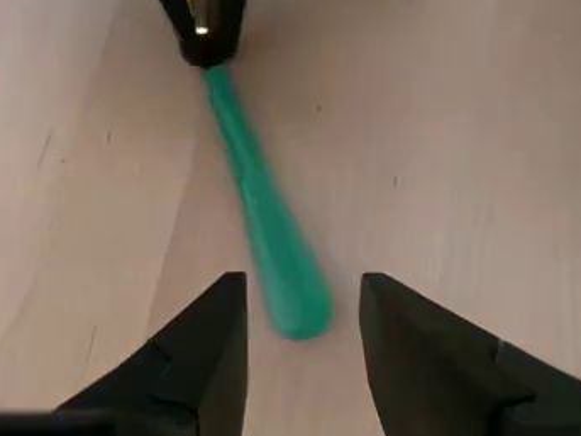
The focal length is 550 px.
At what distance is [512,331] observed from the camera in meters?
0.183

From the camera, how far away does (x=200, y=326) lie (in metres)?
0.079

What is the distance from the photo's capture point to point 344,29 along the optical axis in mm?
205

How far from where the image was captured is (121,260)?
0.197 m

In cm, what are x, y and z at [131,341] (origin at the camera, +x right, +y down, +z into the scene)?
(-5.7, 4.4, 19.2)

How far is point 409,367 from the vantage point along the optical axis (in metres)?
0.081

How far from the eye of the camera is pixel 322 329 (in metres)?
0.187

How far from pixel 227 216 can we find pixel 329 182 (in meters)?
0.038

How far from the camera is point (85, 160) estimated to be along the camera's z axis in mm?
204

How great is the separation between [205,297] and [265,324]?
101 mm

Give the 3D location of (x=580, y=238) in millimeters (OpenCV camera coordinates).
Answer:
(94, 7, 186)

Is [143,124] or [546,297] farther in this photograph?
[143,124]

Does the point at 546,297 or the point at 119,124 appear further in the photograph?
the point at 119,124

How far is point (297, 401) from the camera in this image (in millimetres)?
184

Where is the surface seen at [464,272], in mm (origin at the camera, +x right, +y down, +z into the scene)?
(57, 18, 187)

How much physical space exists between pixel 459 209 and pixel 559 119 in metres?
0.046

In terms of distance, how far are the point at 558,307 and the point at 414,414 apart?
123mm

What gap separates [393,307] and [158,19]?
16.8 centimetres

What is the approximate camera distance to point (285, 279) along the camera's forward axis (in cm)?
18.8

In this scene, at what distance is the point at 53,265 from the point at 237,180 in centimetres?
7.6
